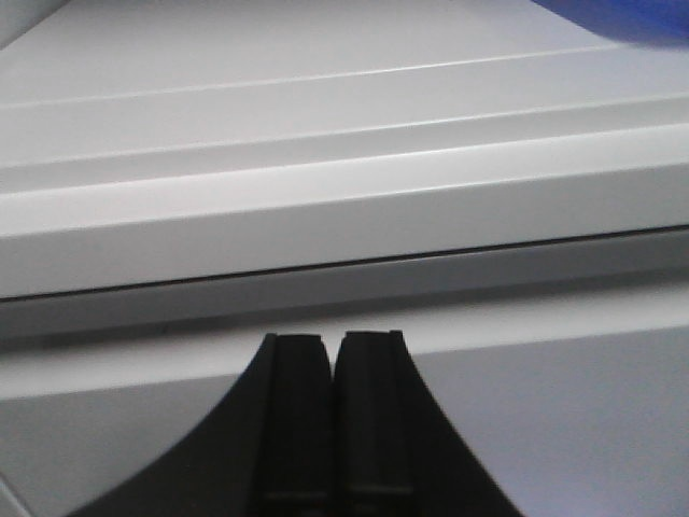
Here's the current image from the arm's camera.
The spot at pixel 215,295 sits 17.9 centimeters from the camera.
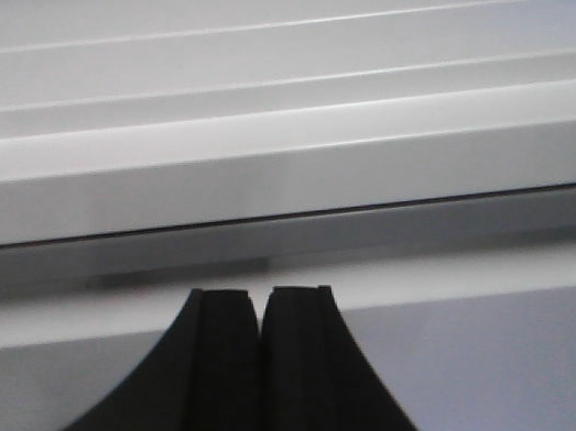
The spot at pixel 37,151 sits 16.5 centimeters from the camera.
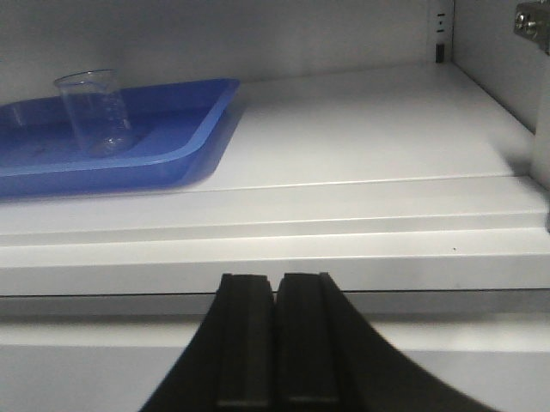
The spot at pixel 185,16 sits 61.5 centimeters from the camera.
